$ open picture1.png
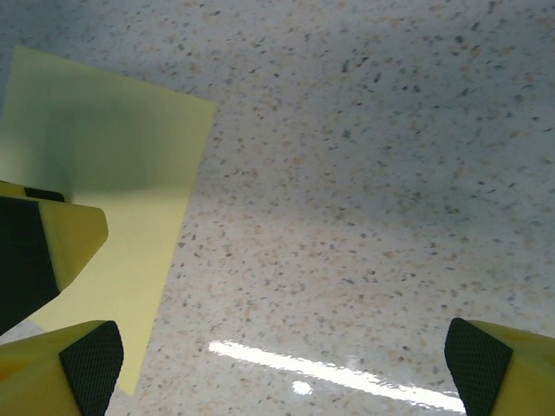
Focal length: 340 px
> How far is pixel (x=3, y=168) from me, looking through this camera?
That's 26.2 cm.
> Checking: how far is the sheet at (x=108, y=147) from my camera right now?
I'd say 21.8 cm.
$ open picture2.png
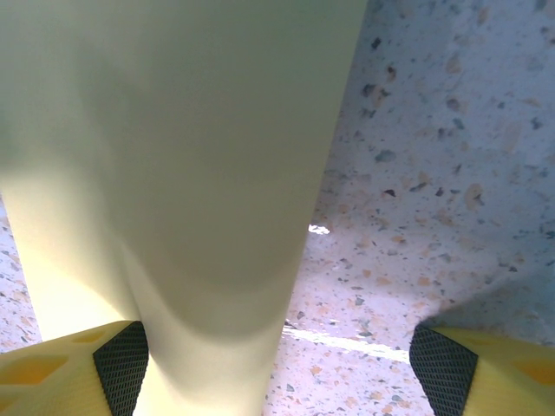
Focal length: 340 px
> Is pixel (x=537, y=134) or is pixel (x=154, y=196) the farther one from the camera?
Pixel (x=154, y=196) is the farther one.
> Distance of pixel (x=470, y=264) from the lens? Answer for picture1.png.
Estimated at 14.0 cm.
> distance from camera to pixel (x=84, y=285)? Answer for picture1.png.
Its depth is about 22.9 cm.
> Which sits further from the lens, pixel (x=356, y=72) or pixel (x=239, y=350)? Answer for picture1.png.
Pixel (x=239, y=350) is the more distant one.
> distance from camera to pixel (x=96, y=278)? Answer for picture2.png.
Maybe 10.5 cm.
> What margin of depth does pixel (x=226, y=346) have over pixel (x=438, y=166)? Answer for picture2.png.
Just about 3.8 cm.
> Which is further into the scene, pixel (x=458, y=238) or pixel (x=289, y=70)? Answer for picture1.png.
That's pixel (x=289, y=70).
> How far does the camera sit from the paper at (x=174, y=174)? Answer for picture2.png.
Around 8.0 cm.
